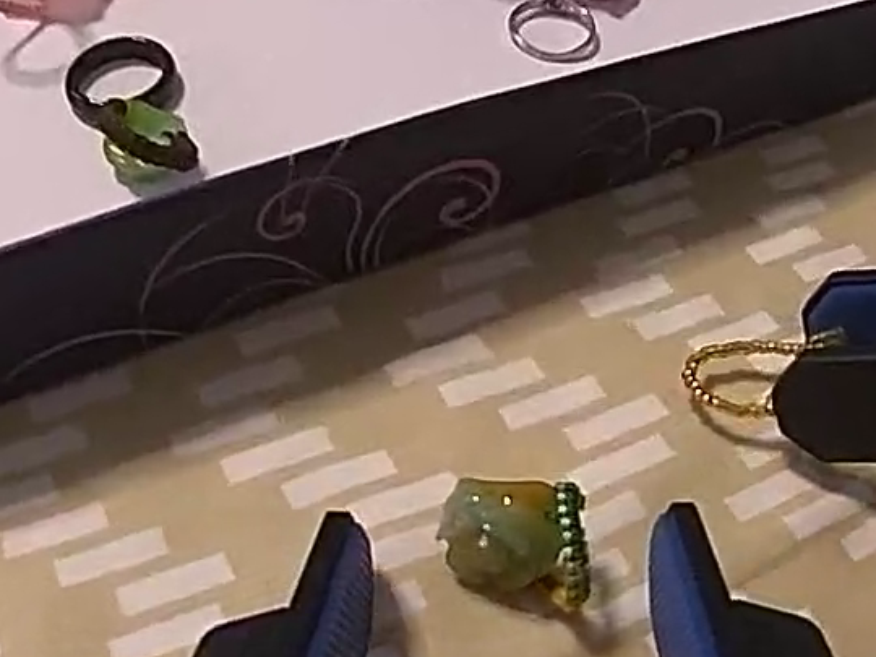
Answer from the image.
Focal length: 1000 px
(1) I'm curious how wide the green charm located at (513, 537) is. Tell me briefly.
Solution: I'd estimate 19 millimetres.
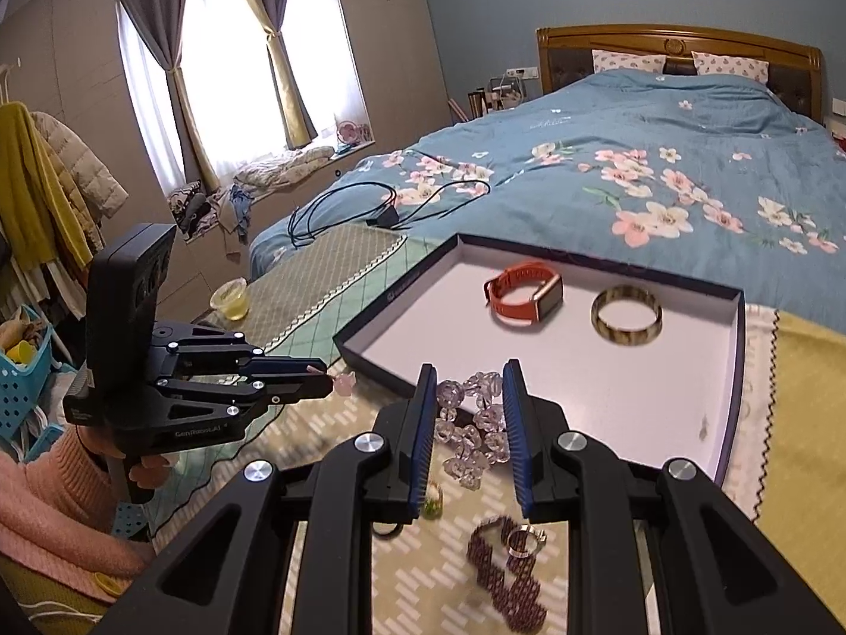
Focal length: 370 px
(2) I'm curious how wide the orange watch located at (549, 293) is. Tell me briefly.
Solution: I'd estimate 66 millimetres.
